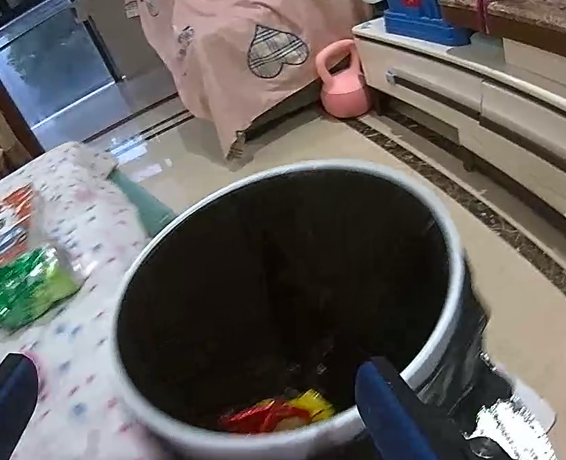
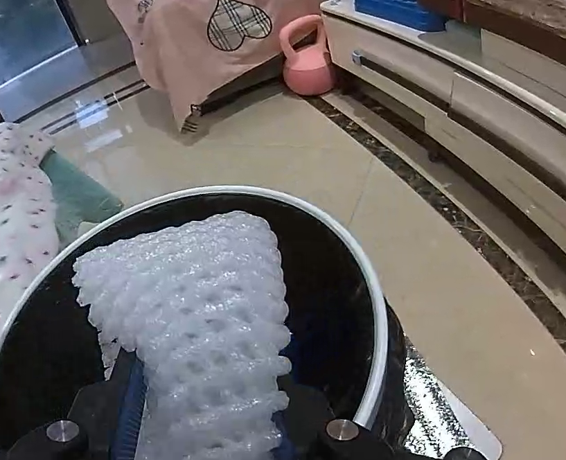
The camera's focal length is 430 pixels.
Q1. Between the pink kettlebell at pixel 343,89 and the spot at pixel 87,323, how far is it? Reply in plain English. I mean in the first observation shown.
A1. The distance of the spot at pixel 87,323 from the pink kettlebell at pixel 343,89 is about 1.29 m.

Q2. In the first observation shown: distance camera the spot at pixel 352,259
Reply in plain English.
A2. The estimated depth of the spot at pixel 352,259 from the camera is 0.31 m.

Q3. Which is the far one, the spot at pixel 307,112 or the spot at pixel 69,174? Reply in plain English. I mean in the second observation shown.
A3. Of the spot at pixel 307,112 and the spot at pixel 69,174, the one sitting further away is the spot at pixel 307,112.

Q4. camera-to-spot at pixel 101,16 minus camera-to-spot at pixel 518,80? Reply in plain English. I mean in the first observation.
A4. Seen from the camera, the spot at pixel 101,16 lies further off than the spot at pixel 518,80 by about 2.30 m.

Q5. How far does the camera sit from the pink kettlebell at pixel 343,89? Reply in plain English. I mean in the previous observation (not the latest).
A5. From where the picture was taken, the pink kettlebell at pixel 343,89 is about 1.40 m away.

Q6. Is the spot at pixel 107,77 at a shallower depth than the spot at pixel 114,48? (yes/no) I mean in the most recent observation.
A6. Yes.

